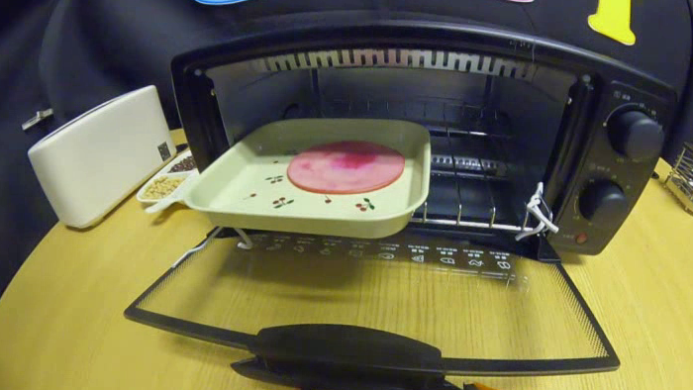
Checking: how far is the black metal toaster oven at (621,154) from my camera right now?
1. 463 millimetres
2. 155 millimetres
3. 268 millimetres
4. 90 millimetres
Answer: 2. 155 millimetres
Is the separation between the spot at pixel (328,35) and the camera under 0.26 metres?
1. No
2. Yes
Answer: 2. Yes
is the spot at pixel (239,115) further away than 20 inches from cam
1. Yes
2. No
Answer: 2. No
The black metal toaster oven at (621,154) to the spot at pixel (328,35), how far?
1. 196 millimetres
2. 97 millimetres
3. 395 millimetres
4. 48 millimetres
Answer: 1. 196 millimetres
